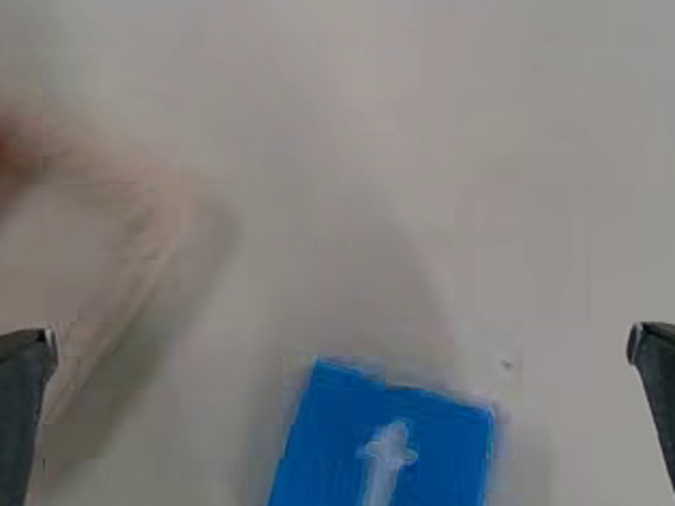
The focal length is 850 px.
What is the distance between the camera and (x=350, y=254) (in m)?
0.16

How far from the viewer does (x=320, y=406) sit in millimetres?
133

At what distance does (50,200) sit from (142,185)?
0.056 feet

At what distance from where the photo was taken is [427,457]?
129 mm

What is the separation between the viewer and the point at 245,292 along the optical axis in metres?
0.15

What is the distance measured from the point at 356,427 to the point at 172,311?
0.129 feet

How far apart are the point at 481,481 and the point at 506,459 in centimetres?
1.2

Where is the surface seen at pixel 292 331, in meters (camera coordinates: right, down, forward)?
(-0.008, 0.014, 0.147)

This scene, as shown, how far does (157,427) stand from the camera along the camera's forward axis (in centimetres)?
13.6

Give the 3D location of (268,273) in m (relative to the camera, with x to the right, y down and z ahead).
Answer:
(-0.012, 0.004, 0.153)

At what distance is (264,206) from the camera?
159mm

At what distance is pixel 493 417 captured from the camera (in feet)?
0.44

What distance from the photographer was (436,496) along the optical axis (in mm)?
126

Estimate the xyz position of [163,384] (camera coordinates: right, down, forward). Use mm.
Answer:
(-29, 22, 140)

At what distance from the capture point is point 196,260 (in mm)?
152

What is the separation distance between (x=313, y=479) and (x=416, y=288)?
43mm

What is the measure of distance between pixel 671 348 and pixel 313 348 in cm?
6.6

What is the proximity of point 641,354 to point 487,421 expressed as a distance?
1.36 inches
